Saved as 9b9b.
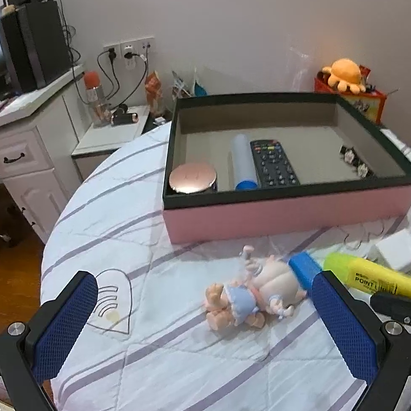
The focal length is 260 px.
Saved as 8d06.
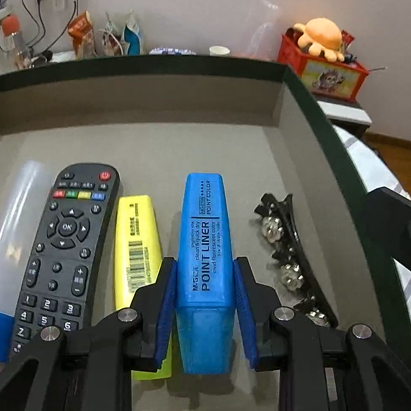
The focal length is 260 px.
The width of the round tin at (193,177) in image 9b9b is 1.8 inches.
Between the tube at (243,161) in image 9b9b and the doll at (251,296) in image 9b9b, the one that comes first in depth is the doll.
